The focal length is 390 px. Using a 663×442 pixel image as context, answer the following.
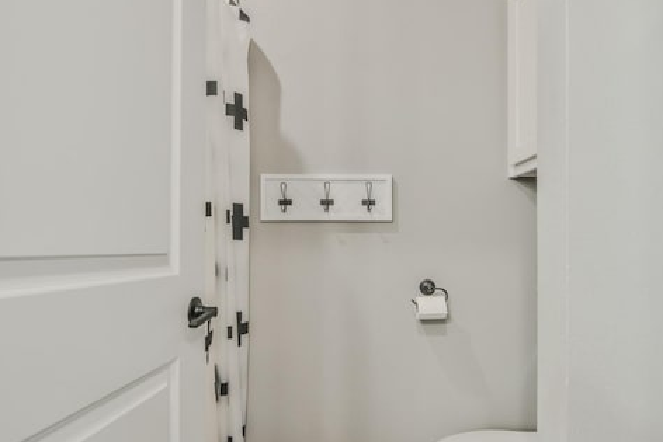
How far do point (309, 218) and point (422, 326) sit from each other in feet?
2.23

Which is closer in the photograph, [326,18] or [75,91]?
[75,91]

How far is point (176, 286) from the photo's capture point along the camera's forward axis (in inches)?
34.4

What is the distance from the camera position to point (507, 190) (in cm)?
168

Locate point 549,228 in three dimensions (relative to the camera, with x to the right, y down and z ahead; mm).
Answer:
(448, 15, 756)

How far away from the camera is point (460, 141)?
171cm

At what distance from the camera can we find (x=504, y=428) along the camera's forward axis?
1.60 metres

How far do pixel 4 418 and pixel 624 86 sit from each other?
1.11 metres

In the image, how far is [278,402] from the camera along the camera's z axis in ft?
5.51

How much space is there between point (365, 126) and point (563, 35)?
1048 millimetres

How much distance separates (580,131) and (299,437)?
1.58 meters

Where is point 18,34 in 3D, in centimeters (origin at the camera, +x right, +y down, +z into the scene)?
(-40, -24, 56)

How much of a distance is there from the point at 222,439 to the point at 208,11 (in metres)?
1.57

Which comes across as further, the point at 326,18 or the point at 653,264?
the point at 326,18

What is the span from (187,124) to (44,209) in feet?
1.36

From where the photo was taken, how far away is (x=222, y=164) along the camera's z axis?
1.51 m

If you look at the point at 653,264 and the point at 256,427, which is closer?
the point at 653,264

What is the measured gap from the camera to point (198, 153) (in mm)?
988

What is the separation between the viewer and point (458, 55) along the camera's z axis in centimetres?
172

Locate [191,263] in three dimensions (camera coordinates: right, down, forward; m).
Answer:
(-0.32, 0.10, 0.95)

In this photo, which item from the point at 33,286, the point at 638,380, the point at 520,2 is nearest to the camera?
the point at 33,286

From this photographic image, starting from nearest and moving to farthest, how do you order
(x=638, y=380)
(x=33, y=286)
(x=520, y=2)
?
1. (x=33, y=286)
2. (x=638, y=380)
3. (x=520, y=2)

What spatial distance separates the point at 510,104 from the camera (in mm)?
1655
